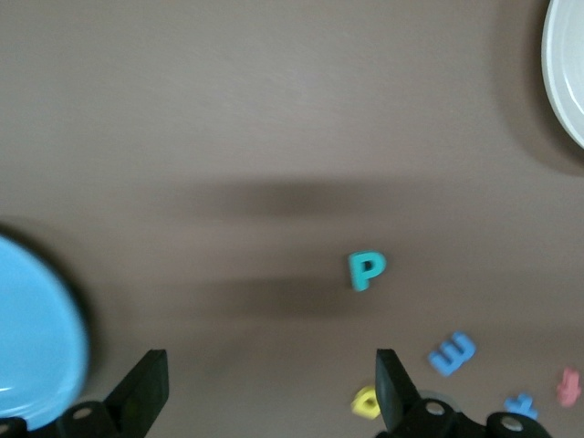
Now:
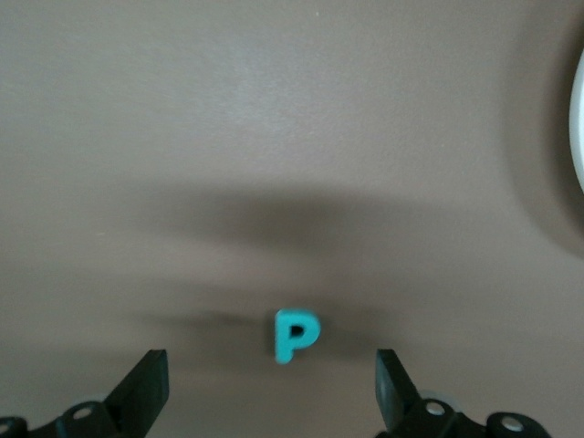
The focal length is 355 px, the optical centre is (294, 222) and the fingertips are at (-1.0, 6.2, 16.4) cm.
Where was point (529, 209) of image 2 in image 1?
[526, 145]
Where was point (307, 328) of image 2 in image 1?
[376, 262]
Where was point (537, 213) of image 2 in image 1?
[532, 147]
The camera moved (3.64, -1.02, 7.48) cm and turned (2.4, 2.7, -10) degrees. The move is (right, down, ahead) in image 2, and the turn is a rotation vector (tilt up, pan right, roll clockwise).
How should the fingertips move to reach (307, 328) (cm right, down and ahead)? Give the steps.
Match in image 1: (376, 262)
Lens distortion: small
Corrected for the turn = (376, 262) rotated by (-2.4, -2.7, 10) degrees = (350, 289)
Parallax in x = 350 - 307 = 43 px
Pixels from centre = 350 - 294 = 56 px
Depth = (focal length × move right - pixels from centre × move ahead) / parallax = (355 × 3.64 - 56 × 7.48) / 43 = (1292.2 - 418.88) / 43 = 873.32 / 43 = 20.3 cm
Right of the camera = (x - centre x) × depth / focal length = (307 - 294) × 20.3 / 355 = 0.7 cm
Down from the camera = (y - centre y) × depth / focal length = (328 - 222) × 20.3 / 355 = 6.1 cm
Offset = (right, down, depth) - fingertips = (0.7, 6.1, 20.3) - (-1.0, 6.2, 16.4) = (1.7, -0.1, 3.9) cm
Is that point where the fingertips would close? no
